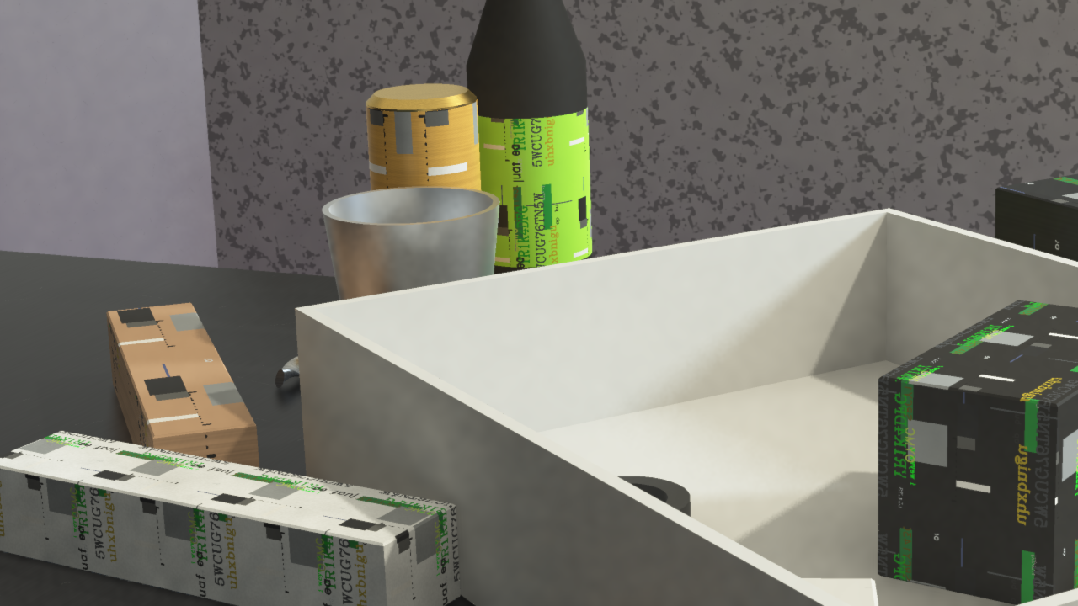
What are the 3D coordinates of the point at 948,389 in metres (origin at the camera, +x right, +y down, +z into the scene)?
(0.140, 0.029, 0.743)

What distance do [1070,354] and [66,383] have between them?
507 mm

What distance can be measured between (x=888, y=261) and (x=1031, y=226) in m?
0.07

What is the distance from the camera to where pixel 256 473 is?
81.2 centimetres

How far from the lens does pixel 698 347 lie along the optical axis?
97.9cm

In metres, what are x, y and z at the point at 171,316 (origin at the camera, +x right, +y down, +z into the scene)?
(-0.174, 0.006, 1.029)

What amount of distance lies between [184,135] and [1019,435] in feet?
10.76

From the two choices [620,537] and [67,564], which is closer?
[620,537]

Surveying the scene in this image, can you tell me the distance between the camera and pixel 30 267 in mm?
1294

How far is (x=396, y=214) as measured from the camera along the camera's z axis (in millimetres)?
1007

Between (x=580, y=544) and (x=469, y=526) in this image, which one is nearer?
(x=580, y=544)

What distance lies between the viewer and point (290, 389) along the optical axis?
40.78 inches

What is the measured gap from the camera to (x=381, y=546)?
73.8cm

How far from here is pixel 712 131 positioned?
150.8 cm

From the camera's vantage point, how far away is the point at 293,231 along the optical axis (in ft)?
5.48

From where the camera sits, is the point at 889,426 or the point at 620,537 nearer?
the point at 620,537

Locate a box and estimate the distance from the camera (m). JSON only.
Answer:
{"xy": [178, 385], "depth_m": 0.919}

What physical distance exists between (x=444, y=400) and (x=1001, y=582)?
20.3cm
